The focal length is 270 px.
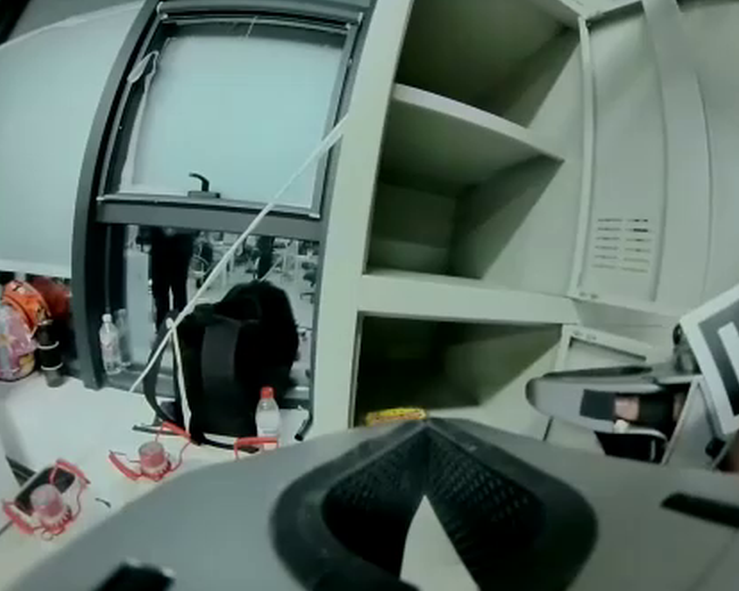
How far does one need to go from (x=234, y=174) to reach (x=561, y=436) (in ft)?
3.65

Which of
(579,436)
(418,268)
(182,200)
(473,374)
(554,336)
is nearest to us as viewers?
(579,436)

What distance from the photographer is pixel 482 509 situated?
68 mm

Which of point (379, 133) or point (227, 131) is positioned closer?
point (379, 133)

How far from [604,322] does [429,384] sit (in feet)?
1.21

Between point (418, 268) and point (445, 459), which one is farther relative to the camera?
point (418, 268)

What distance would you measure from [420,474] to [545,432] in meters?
0.29

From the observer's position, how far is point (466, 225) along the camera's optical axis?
57.1 cm

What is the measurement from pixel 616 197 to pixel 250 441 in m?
0.81

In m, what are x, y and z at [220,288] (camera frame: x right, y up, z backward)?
(-0.553, 0.024, -0.968)

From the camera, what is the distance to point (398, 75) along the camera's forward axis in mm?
507

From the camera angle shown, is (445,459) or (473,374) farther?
(473,374)

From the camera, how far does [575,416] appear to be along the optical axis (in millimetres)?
139

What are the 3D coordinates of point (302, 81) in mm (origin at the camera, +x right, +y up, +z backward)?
(-275, 778, -841)

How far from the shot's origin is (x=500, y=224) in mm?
439

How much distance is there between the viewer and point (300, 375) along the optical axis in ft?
3.75

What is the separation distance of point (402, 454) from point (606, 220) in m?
0.32

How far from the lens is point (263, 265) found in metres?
0.97

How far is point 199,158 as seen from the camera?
2.774 ft

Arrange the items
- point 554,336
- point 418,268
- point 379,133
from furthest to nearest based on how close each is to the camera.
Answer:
1. point 418,268
2. point 554,336
3. point 379,133

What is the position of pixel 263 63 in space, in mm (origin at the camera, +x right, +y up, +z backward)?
(-433, 852, -811)

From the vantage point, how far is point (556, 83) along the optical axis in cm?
28.8

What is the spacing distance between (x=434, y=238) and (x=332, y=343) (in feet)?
1.60
